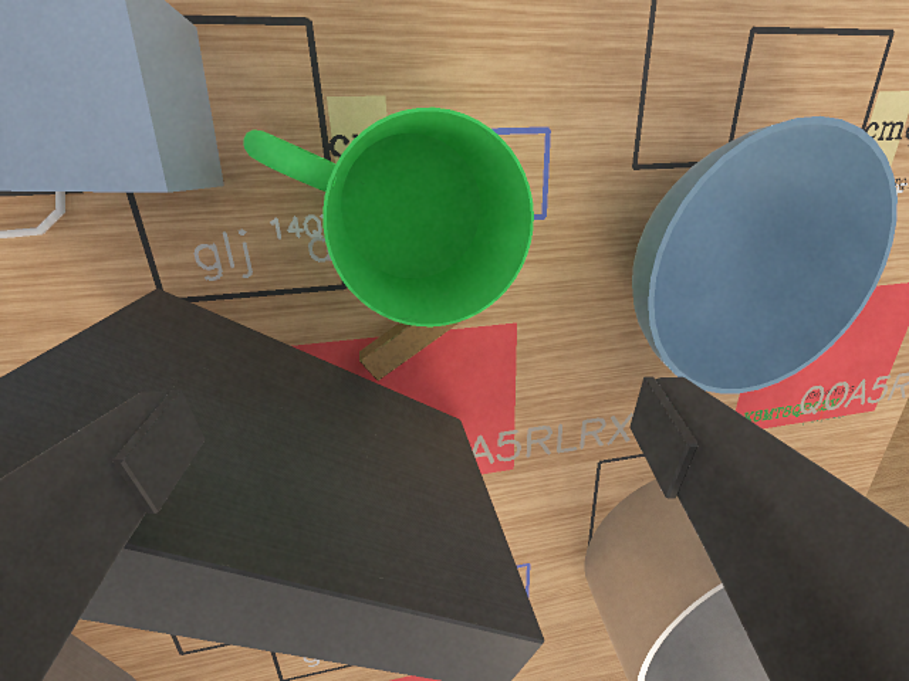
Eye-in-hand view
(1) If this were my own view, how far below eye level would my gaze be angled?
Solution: 65°
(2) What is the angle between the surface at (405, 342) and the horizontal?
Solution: 0°
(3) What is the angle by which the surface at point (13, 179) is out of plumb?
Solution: 90°
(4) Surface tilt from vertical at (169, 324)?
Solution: 0°
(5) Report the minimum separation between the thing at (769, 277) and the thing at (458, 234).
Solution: 6.9 cm
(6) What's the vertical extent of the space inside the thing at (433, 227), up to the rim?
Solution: 7.0 cm
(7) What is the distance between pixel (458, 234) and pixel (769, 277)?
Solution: 19.6 cm
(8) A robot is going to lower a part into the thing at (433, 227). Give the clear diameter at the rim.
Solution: 7.3 cm
